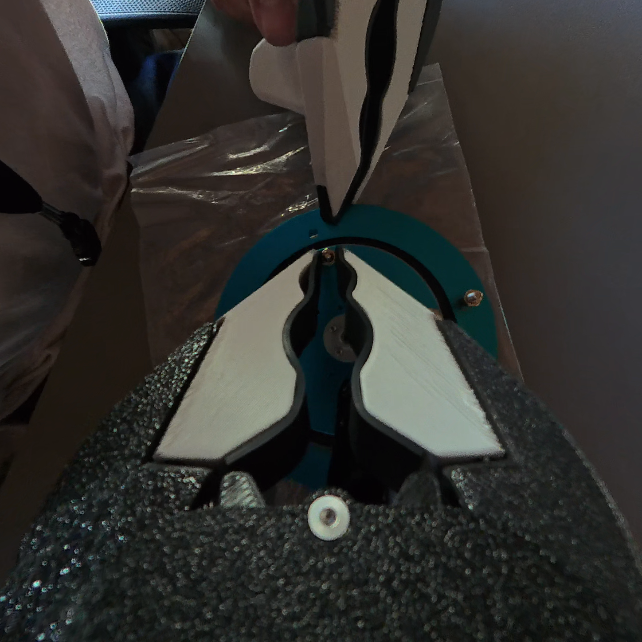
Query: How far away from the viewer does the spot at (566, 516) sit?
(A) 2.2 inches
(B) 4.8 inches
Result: A
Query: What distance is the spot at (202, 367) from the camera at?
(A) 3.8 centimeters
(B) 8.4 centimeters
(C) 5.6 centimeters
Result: B
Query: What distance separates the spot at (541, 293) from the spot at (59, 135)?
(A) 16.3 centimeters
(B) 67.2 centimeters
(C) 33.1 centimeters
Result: C
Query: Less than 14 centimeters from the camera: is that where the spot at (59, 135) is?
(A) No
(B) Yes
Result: A
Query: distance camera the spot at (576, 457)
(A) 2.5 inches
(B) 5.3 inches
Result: A
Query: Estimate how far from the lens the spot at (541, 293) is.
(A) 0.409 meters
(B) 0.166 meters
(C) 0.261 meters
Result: B
